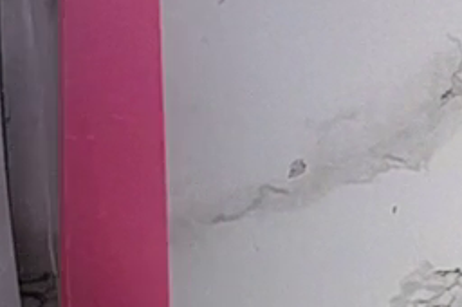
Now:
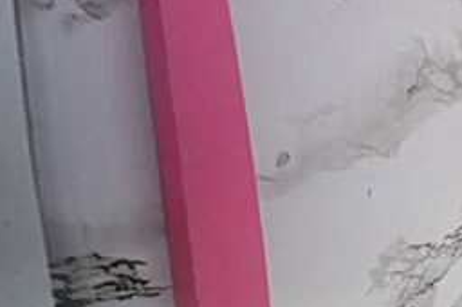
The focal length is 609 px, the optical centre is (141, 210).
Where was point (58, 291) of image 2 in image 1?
out of view
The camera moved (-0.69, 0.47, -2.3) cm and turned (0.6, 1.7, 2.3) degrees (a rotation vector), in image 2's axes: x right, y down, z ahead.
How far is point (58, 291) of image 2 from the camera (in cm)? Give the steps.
Match in image 1: out of view, so can't triangulate
Depth by eye ≈ 16.3 cm
